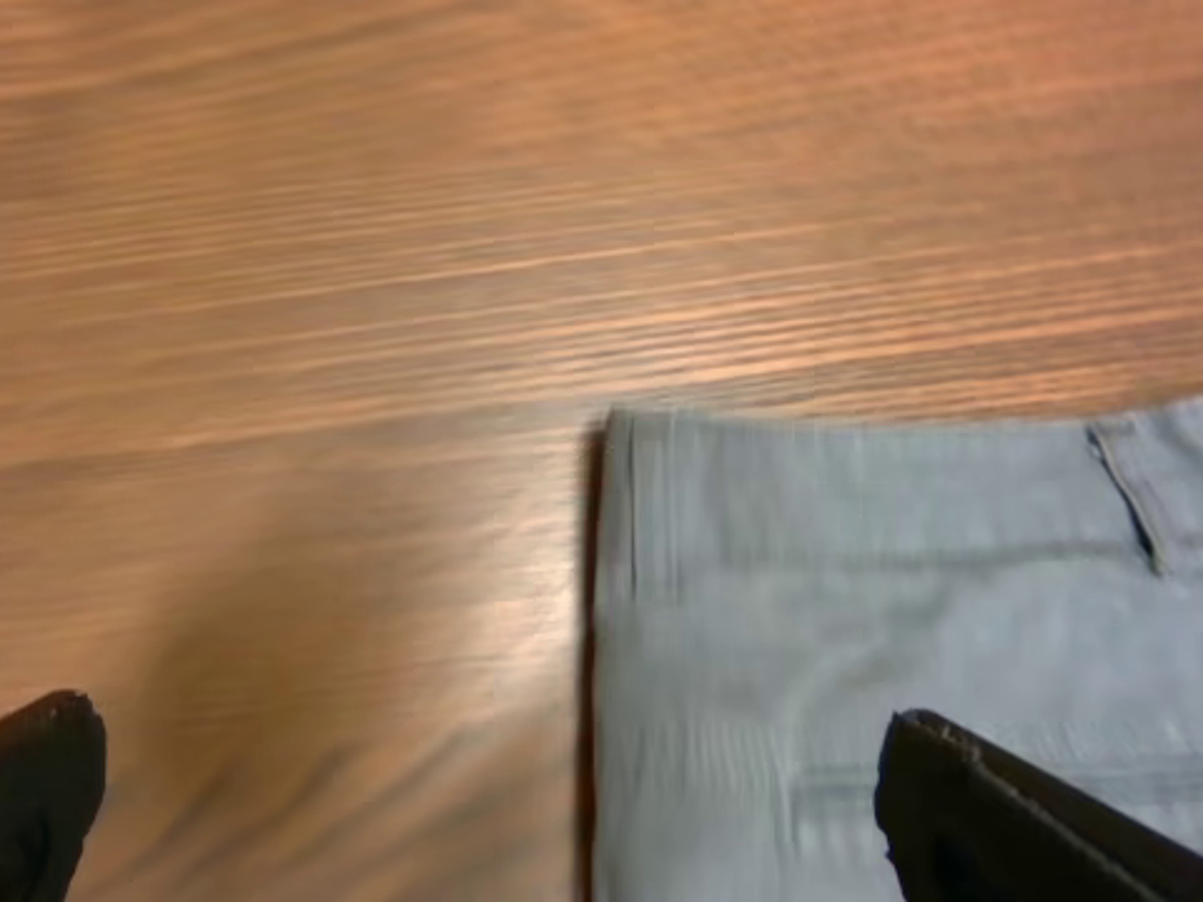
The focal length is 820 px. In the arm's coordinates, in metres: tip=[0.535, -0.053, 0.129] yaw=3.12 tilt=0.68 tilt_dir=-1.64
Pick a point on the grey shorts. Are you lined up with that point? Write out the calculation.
Grey shorts: at (1008, 575)
Where the gripper would land if lowered vertically: (471, 681)
Offset right in the image: about 0.157 m
Offset up in the image: about 0.031 m
Image right, in the arm's axes = (cos(yaw), sin(yaw)) = (cos(3.12), sin(3.12)) = (-1.000, 0.022)
Image up, in the arm's axes = (-sin(yaw), cos(yaw)) = (-0.022, -1.000)
Move = offset right * image right + offset up * image up = 0.157 * (-1.000, 0.022) + 0.031 * (-0.022, -1.000) = (-0.158, -0.028) m
Target = tip + move = (0.535, -0.053) + (-0.158, -0.028) = (0.377, -0.081) m
Distance to move = sqrt((-0.158)^2 + (-0.028)^2) = 0.160 m
Lined up (within 0.02 m)? 0.160 >= 0.02, so no
